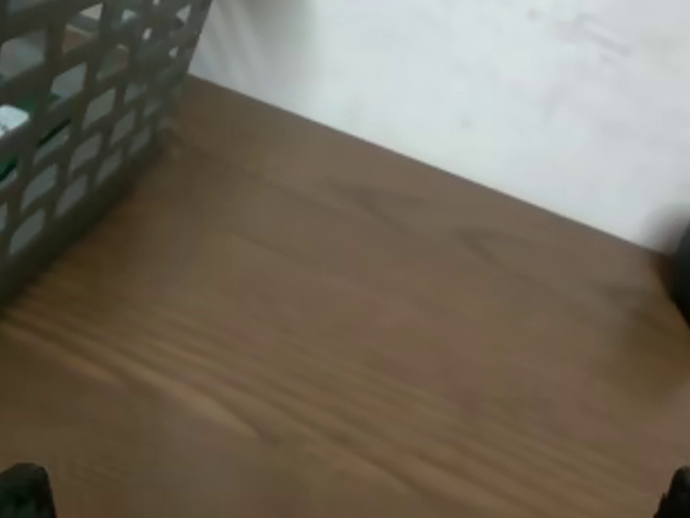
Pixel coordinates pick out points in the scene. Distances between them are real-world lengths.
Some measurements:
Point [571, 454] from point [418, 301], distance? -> ~12.3 cm
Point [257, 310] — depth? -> ~39.1 cm
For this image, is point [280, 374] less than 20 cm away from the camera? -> nope
